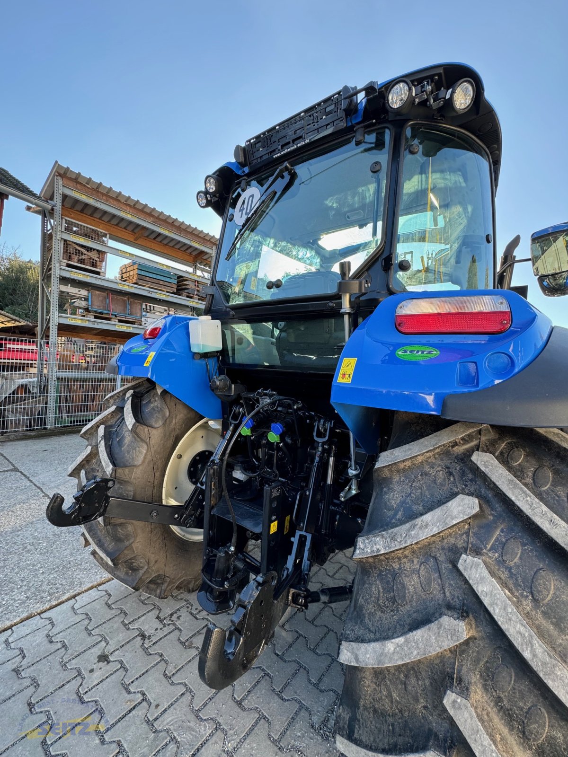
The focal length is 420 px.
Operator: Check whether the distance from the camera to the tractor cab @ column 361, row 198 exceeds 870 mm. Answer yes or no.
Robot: Yes.
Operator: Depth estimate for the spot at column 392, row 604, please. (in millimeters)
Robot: 1137 mm, roughly.
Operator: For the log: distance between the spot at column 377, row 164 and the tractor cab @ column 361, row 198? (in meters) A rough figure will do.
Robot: Estimated: 0.15 m.
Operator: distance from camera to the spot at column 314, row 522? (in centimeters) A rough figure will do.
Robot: The spot at column 314, row 522 sits about 182 cm away.
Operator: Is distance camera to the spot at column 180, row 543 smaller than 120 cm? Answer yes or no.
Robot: No.
